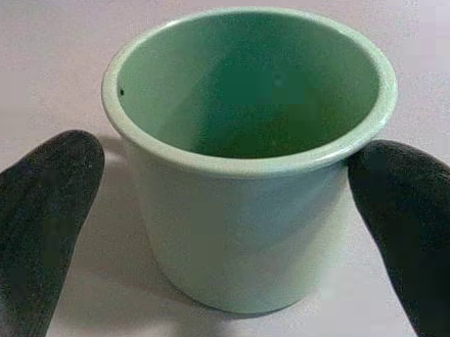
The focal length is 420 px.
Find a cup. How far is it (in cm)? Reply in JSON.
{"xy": [241, 109], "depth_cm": 16.8}
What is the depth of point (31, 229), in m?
0.068
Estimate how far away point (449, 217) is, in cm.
6.9
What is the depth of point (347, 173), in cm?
10.7
